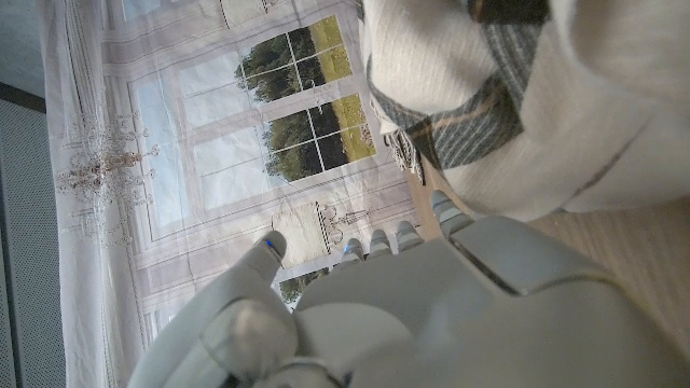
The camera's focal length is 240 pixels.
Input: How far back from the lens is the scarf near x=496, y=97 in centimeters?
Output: 13.0
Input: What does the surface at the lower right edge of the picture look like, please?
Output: Light brown wood
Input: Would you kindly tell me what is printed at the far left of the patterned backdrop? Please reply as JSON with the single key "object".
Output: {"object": "chandelier"}
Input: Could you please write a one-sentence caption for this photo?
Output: A grey robotic hand reaches toward a cream and grey fringed cloth in front of a backdrop printed with windows and a chandelier.
